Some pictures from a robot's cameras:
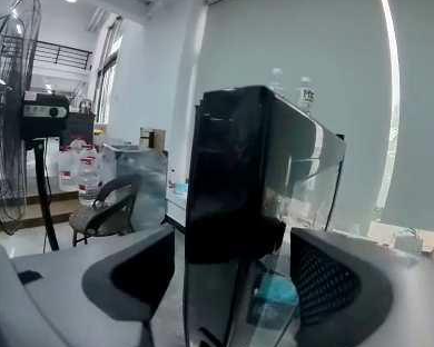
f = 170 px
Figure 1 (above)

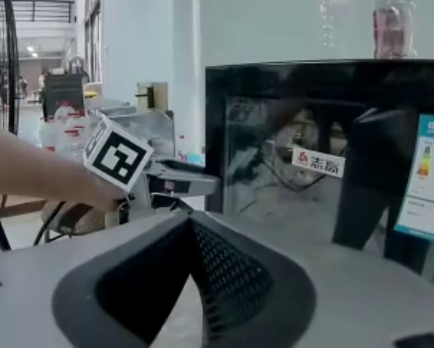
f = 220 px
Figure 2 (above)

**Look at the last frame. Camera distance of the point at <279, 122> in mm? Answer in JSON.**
{"result_mm": 256}

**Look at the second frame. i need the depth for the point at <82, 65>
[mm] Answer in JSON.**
{"result_mm": 4415}

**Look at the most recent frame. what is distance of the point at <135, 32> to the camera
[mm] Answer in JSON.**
{"result_mm": 1707}

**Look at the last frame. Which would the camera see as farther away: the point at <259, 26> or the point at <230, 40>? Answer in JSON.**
{"result": "point at <230, 40>"}

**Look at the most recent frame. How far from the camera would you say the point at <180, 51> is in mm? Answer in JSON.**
{"result_mm": 1341}

